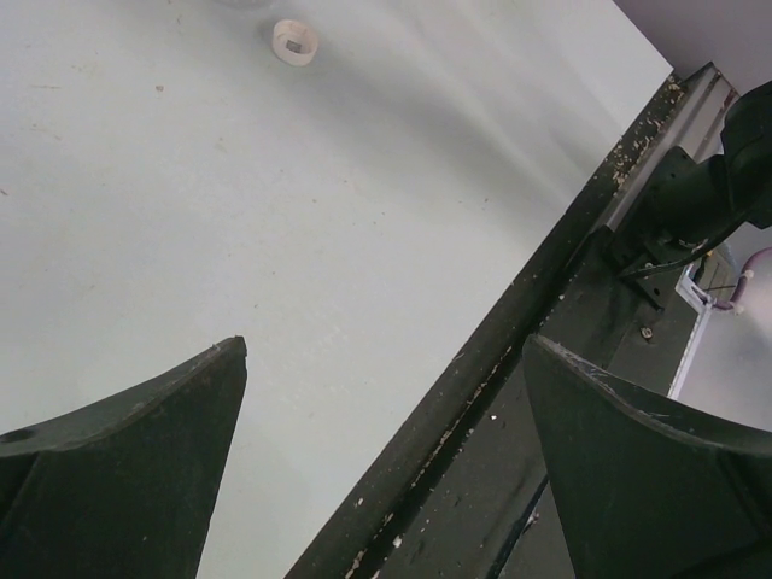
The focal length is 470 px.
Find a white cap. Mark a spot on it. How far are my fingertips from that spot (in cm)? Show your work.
Where the fingertips would meet: at (384, 349), depth ~ 14.9 cm
White cap: at (296, 41), depth ~ 33.6 cm
Ahead = object depth - fingertip depth = 33.6 - 14.9 = 18.7 cm
Right of the fingertips ~ -6.6 cm
Down from the fingertips ~ -19.8 cm
Total distance = sqrt(ahead**2 + right**2 + down**2) = sqrt(18.7**2 + (-6.6)**2 + (-19.8)**2) = 28.0 cm
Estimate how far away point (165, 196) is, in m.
0.26
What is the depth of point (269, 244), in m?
0.28
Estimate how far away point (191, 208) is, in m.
0.27
